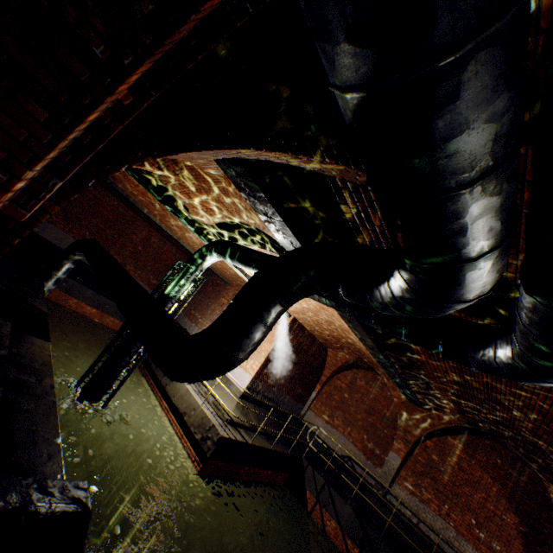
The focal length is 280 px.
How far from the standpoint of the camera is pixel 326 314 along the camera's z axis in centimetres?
938

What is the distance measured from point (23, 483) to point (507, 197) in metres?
4.62

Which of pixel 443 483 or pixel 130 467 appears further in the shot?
pixel 443 483

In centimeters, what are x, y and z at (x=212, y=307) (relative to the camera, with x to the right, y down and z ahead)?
(-362, 172, 1555)

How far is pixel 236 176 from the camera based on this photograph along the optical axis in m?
3.56

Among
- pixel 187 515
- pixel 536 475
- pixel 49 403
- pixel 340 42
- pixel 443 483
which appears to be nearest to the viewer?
pixel 340 42

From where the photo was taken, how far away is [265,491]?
947 centimetres

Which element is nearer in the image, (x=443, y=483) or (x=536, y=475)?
(x=536, y=475)

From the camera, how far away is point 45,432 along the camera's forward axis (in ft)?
13.0

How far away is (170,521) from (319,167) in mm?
9781

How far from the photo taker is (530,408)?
212 inches

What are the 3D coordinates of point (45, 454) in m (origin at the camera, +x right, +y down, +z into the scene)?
(-3.04, 2.33, 3.63)

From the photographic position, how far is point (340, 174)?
2854 millimetres

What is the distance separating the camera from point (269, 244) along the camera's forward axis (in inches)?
265

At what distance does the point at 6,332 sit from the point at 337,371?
13.1 metres

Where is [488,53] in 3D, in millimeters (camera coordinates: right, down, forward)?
(613, -645, 799)

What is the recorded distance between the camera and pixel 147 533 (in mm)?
7598

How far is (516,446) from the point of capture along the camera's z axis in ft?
28.1

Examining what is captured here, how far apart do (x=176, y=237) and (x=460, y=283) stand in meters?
12.9

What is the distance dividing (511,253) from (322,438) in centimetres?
1351

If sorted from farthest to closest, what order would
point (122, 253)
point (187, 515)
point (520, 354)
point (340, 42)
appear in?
point (122, 253)
point (187, 515)
point (520, 354)
point (340, 42)

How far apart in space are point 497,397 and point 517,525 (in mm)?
6754

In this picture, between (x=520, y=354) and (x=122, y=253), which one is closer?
(x=520, y=354)
